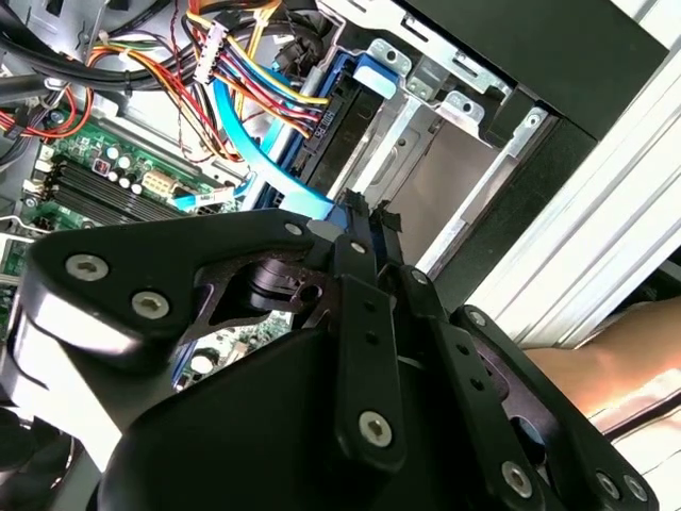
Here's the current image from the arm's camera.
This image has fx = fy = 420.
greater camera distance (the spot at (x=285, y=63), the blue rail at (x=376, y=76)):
the spot at (x=285, y=63)
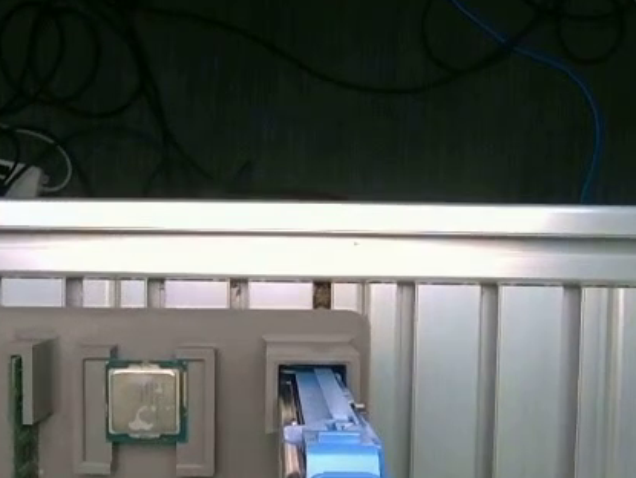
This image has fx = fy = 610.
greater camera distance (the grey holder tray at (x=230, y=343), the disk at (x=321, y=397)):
the grey holder tray
